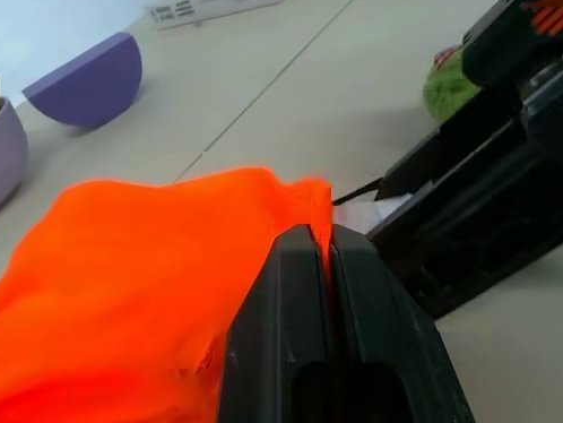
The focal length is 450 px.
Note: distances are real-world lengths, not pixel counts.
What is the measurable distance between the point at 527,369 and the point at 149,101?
36.5cm

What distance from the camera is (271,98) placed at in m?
0.30

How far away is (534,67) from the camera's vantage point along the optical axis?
0.10 m

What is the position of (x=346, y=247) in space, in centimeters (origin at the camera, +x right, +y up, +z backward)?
(1.2, -0.6, -8.0)

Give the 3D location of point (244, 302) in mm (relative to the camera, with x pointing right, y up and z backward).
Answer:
(-6, -15, -72)

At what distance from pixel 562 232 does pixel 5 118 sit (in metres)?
0.37

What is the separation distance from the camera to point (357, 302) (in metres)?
0.07

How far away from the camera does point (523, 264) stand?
0.354 ft

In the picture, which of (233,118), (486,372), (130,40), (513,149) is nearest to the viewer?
(513,149)

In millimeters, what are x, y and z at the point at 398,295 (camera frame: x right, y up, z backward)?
(18, -13, -69)

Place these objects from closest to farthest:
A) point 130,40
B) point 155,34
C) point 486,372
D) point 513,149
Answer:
point 513,149, point 486,372, point 130,40, point 155,34

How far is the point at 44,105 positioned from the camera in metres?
0.37

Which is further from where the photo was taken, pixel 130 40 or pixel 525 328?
pixel 130 40

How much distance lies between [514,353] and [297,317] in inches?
3.28

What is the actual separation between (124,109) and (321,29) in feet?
0.63

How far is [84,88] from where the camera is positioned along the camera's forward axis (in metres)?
0.39

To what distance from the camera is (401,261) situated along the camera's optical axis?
0.12 m

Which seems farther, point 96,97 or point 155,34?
point 155,34

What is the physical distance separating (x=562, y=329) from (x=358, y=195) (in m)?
0.09

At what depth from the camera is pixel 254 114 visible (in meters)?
0.29

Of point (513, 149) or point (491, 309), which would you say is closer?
point (513, 149)

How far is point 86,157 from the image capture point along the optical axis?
0.36 metres

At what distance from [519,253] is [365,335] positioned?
0.07m
